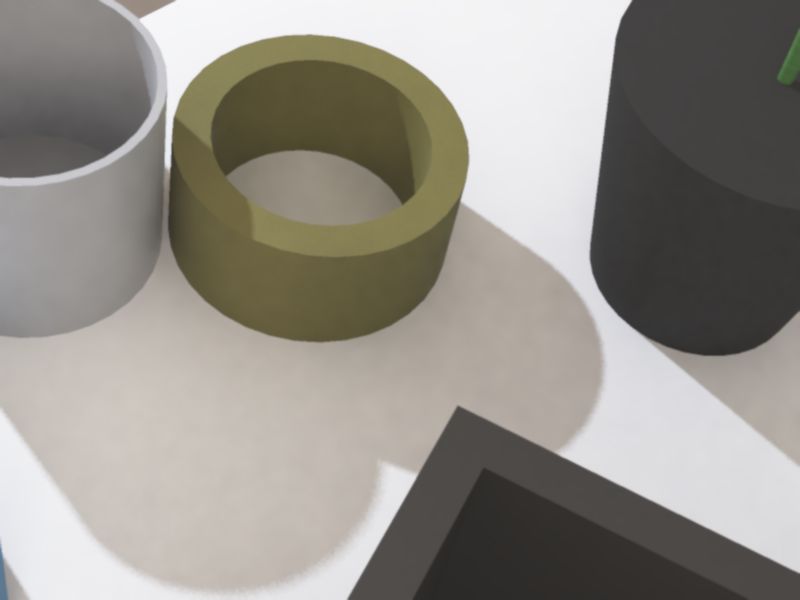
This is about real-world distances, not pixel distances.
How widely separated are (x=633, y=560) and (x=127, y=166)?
203 millimetres

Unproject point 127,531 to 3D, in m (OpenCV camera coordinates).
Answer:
(-0.085, 0.072, 0.480)

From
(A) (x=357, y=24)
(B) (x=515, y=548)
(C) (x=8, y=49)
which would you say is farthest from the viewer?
(A) (x=357, y=24)

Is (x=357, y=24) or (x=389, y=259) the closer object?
(x=389, y=259)

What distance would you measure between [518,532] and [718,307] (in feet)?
0.550

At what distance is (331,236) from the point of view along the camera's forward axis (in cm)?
50.1

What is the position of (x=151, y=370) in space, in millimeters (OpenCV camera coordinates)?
(-83, 24, 517)

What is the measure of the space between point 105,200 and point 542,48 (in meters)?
0.233

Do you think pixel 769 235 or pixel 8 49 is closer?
pixel 769 235

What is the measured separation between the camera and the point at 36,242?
478mm

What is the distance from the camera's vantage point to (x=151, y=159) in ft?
1.605

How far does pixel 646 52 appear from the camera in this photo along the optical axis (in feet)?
1.628

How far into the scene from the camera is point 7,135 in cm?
56.2

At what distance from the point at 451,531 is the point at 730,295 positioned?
185 millimetres

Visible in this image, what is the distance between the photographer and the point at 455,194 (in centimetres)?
51.9

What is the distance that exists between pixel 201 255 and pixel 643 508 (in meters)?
0.206

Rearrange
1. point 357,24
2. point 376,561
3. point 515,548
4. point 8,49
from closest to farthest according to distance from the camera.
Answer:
point 376,561, point 515,548, point 8,49, point 357,24

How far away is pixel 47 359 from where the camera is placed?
0.513m

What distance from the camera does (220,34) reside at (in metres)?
0.617

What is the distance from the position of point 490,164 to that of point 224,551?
19.6cm

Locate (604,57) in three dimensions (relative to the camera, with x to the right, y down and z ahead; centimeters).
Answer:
(8.5, -10.1, 64.1)

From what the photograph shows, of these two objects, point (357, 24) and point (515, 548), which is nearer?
point (515, 548)

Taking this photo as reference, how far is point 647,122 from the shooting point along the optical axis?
18.78 inches
